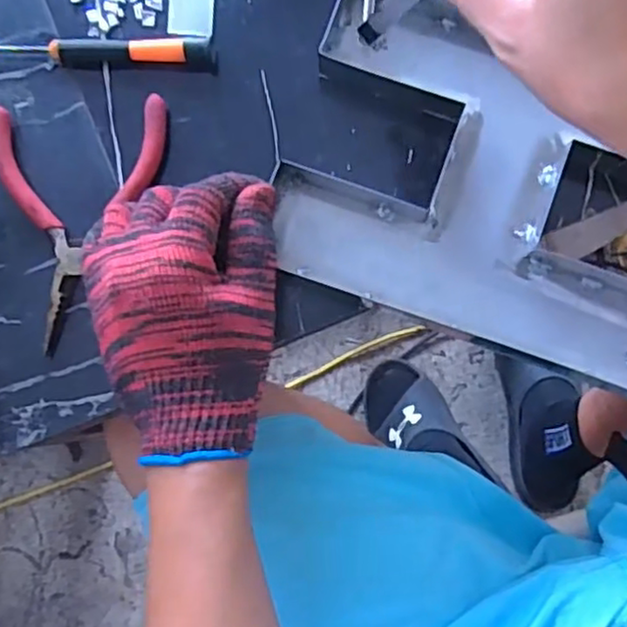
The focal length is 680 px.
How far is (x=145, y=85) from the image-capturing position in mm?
415

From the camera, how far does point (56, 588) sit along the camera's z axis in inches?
37.22

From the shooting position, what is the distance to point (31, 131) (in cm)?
41.3

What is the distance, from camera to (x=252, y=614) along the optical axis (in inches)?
12.79

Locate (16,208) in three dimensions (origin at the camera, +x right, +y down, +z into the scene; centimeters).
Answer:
(-17.1, -6.0, 40.2)

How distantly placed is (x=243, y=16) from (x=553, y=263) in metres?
0.237

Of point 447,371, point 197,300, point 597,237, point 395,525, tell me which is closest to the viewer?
point 197,300

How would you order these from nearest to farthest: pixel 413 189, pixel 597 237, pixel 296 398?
pixel 413 189
pixel 296 398
pixel 597 237

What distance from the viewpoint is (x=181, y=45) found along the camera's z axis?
40.5 centimetres

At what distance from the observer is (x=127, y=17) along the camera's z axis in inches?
16.52

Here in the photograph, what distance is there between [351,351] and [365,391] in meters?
0.061

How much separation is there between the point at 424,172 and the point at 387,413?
0.581 meters

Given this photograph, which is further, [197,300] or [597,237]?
[597,237]

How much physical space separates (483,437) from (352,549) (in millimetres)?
555

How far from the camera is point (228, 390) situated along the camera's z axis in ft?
1.105

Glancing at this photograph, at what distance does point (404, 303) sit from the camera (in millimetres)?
392

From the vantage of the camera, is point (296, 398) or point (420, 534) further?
point (296, 398)

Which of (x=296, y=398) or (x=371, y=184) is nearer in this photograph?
(x=371, y=184)

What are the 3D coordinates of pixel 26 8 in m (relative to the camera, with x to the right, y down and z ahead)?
(-0.173, -0.184, 0.424)

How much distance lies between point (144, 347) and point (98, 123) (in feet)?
0.509

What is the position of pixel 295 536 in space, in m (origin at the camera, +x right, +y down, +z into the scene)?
(-0.011, 0.143, 0.435)

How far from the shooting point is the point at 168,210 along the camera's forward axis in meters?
0.349

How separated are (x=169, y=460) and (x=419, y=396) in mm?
618
